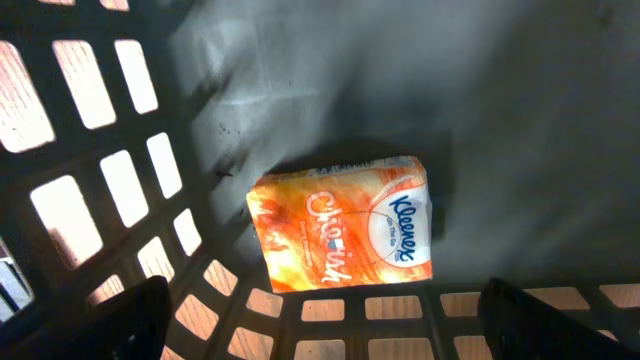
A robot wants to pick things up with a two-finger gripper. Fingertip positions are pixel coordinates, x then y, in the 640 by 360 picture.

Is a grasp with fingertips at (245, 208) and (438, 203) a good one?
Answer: Yes

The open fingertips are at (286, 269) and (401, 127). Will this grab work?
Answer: No

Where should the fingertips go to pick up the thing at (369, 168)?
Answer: [[248, 215], [440, 207]]

